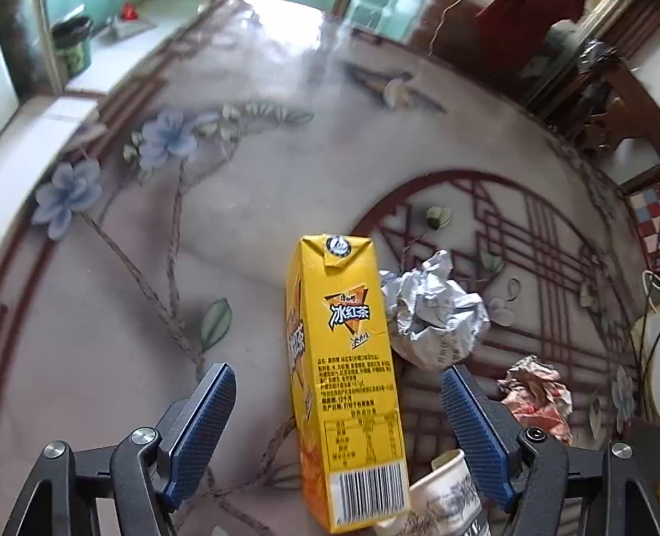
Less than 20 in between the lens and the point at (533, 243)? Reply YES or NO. YES
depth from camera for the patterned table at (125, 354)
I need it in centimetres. Roughly 15.8 cm
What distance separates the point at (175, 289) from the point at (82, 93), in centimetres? Roughly 162.9 cm
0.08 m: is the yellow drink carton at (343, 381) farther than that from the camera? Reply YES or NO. YES
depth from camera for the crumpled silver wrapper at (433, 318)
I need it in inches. Roughly 6.9 in
